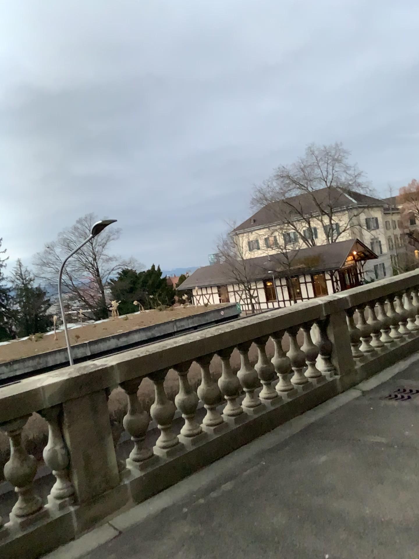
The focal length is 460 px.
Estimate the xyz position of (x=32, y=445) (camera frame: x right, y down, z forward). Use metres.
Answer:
(-1.17, 1.14, 3.06)

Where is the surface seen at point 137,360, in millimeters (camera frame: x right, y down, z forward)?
(-563, 689, 3668)

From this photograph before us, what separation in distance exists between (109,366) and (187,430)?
1023 mm

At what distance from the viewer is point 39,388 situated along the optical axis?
3102mm

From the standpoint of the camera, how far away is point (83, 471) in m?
3.23

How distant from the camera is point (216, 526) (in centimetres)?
290

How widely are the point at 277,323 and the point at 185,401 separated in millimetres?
1339

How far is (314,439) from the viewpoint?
4031mm

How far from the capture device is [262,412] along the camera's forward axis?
445 centimetres

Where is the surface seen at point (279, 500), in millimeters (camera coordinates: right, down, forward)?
(471, 1506, 3072)

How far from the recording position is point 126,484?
11.2 feet

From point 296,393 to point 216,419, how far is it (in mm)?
1092

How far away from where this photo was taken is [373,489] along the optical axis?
9.71 feet

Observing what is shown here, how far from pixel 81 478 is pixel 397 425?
2.60 meters

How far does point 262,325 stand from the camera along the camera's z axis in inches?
182

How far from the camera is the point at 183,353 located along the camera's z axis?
3939 millimetres
